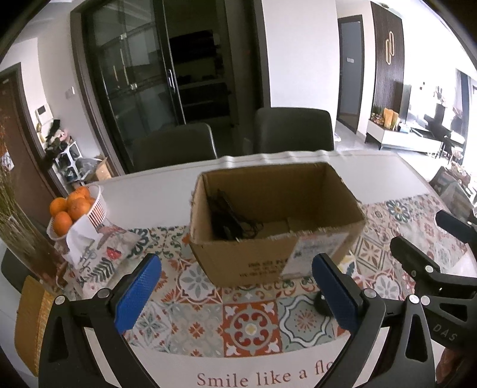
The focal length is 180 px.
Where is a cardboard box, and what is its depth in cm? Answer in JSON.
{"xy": [309, 212], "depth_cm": 38.7}
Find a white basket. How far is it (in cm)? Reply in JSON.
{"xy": [97, 214], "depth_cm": 43.6}
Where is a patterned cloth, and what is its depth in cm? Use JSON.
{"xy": [191, 317], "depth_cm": 27.4}
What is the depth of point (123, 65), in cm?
98.1
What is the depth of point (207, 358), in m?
0.22
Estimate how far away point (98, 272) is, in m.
0.29
